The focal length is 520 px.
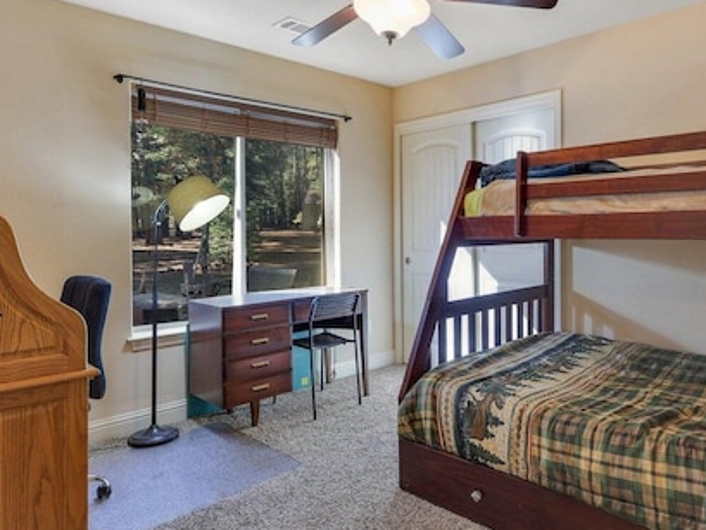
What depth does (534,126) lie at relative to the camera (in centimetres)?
354

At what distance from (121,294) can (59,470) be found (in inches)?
89.3

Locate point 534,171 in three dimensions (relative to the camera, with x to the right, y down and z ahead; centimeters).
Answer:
(86, -44, 234)

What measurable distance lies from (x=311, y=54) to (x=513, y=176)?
2.04 m

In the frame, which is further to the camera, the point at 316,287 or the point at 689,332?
the point at 316,287

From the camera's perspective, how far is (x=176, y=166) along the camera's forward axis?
3.59 meters

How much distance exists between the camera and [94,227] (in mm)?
3252

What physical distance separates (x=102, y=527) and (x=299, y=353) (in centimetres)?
154

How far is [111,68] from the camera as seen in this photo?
3.24m

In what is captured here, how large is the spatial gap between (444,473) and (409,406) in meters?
0.32

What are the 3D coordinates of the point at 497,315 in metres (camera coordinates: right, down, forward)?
(0.87, 0.30, 3.03)

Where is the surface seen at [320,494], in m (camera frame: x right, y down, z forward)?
(-0.13, 1.06, 2.51)

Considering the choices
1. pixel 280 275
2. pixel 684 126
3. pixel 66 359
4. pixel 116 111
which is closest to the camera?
pixel 66 359

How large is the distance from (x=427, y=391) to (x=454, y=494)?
44cm

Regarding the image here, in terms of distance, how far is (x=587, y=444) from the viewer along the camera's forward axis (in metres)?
1.79

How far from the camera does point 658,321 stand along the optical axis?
2922mm

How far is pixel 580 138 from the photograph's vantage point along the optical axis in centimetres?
323

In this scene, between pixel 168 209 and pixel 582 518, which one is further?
pixel 168 209

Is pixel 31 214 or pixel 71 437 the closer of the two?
pixel 71 437

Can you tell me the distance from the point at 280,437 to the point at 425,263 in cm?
189

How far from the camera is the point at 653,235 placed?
5.94ft

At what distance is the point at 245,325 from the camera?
10.6 ft

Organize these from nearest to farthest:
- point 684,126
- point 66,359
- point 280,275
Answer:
point 66,359
point 684,126
point 280,275
